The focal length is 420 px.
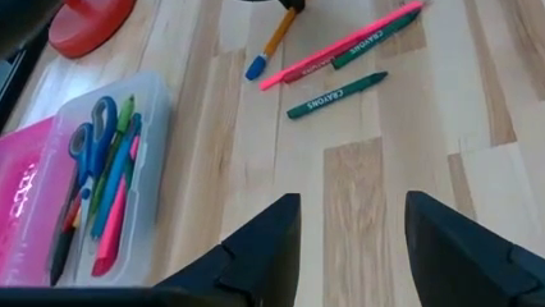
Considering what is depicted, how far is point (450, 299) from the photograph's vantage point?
0.247 ft

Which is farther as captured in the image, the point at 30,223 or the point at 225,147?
the point at 30,223

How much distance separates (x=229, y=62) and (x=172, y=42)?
114 mm

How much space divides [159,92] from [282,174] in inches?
6.76

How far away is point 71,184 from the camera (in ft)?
1.419

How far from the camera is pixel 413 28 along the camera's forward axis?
1.093 ft

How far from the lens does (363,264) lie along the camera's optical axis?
10.31 inches

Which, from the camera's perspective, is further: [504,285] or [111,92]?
[111,92]

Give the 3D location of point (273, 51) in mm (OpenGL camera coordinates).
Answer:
(1, 101, -409)

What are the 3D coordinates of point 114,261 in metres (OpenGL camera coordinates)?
(-0.132, -0.091, -0.366)

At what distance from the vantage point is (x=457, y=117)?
0.276 meters

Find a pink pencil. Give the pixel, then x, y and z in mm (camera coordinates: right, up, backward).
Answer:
(347,41), at (66, 98, -356)

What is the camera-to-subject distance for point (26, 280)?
38.5 centimetres

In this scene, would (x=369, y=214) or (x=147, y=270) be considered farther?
(x=147, y=270)

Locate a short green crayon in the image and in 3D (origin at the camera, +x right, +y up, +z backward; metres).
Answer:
[337,96], at (0.053, 0.047, -0.335)

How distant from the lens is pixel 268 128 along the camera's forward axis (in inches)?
14.28

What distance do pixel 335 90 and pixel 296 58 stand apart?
6.9 centimetres

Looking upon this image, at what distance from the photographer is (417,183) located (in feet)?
0.881

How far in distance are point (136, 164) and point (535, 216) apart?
0.996ft
